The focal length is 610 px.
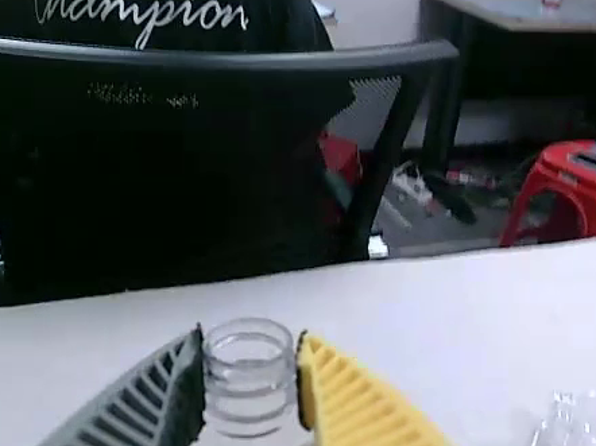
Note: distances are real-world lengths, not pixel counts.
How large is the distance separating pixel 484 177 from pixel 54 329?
2.138m

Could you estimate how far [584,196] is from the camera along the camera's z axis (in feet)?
5.372

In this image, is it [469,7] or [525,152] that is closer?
[469,7]

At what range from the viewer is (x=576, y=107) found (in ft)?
8.010

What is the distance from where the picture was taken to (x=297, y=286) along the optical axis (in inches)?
20.57

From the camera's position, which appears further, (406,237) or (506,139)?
(506,139)

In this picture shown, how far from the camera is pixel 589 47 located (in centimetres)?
231.7

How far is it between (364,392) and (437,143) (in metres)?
2.378

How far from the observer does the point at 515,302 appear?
50.8 centimetres

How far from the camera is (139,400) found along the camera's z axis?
0.319ft

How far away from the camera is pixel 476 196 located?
7.391 feet

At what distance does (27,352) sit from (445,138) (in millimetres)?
2129

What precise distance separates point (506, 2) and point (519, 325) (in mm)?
1783

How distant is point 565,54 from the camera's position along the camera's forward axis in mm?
2326

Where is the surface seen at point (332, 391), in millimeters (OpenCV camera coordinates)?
(6, 29, 106)

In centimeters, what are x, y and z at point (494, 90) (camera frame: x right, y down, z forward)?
(74.4, -50.2, 235.2)

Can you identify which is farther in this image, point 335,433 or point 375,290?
point 375,290

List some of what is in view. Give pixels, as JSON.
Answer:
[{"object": "black office chair", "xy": [177, 150]}, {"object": "bottle", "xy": [248, 376]}]
